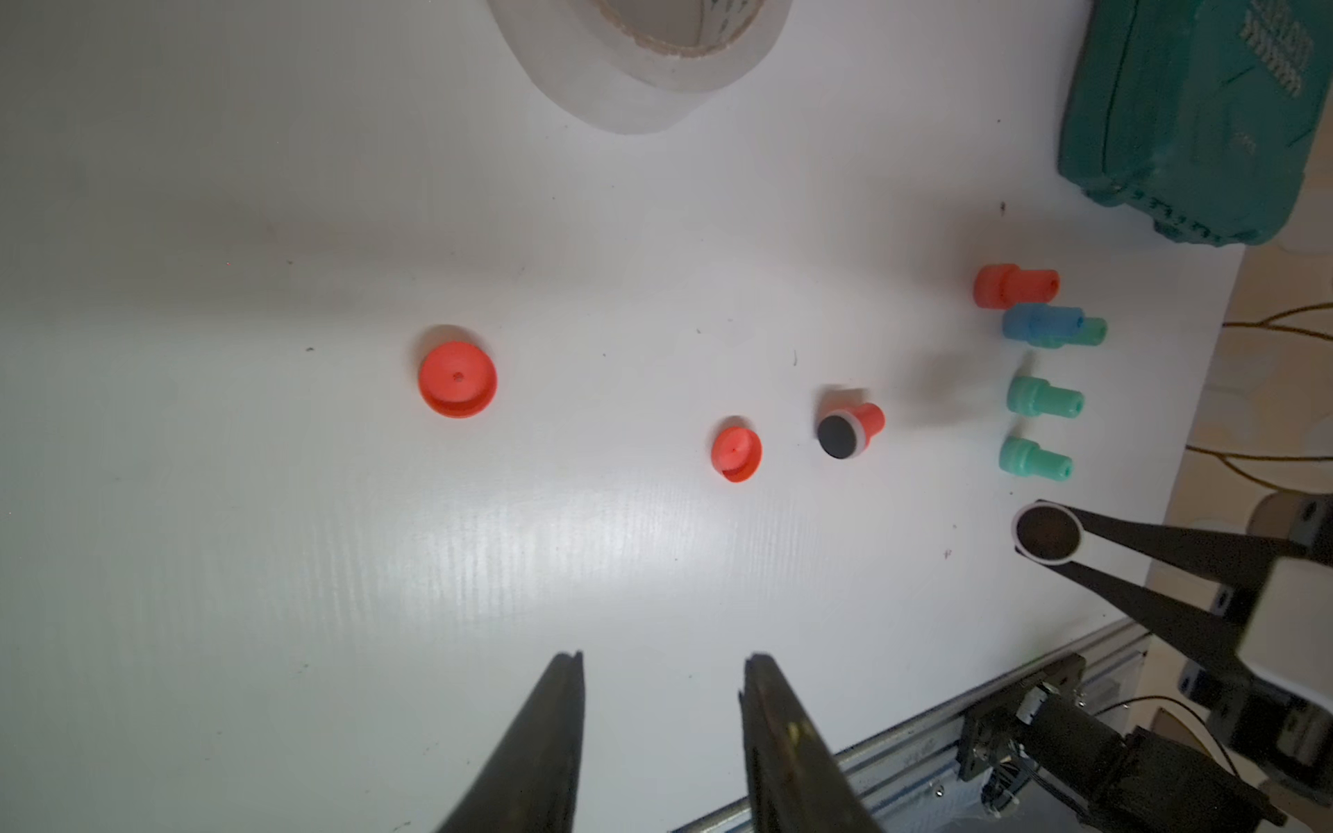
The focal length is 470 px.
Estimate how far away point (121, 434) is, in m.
0.14
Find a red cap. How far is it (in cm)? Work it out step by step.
Position in the image: (455, 377)
Edge pixels: (457, 341), (457, 417)
Apparent span = 417 - 341 = 76 px
Real span ≈ 2.6 cm
Depth = focal length × real span / apparent span = 470 × 2.6 / 76 = 16.1 cm
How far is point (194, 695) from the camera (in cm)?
15.9
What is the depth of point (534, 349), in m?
0.18
